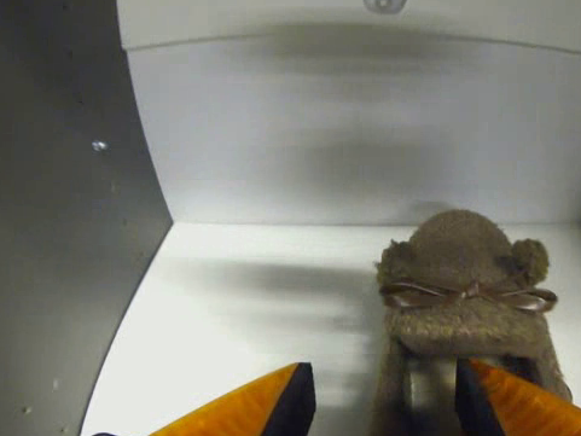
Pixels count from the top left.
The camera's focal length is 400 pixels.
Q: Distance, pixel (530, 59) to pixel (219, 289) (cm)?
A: 25.0 cm
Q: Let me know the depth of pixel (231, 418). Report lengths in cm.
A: 10.6 cm
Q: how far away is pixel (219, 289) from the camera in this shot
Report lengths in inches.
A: 9.9 in
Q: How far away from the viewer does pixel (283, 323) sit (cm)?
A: 22.3 cm
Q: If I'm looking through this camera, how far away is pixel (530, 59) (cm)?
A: 17.8 cm
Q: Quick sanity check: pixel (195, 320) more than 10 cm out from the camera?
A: Yes
